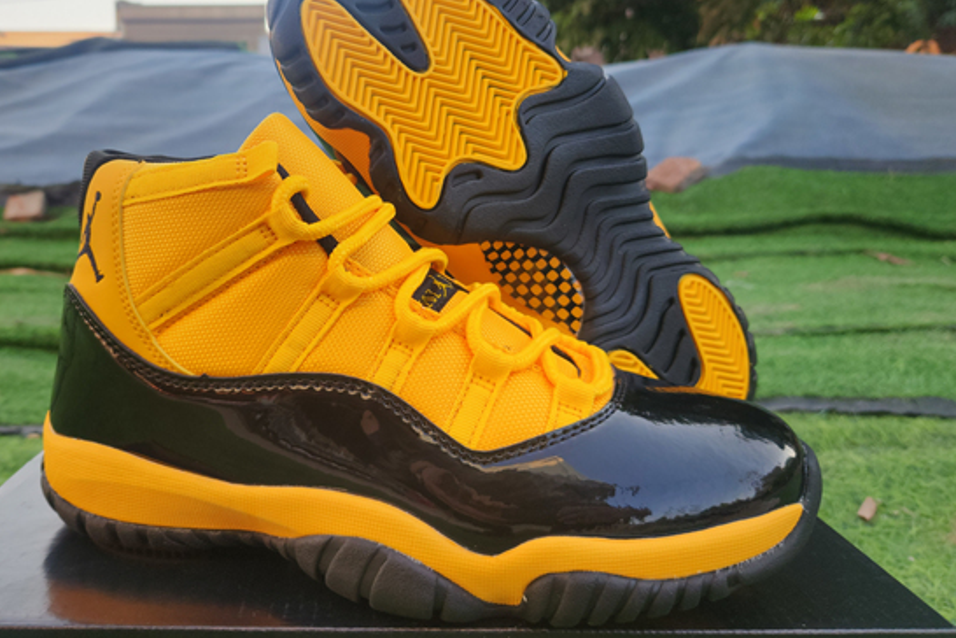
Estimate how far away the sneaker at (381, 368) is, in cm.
28.5
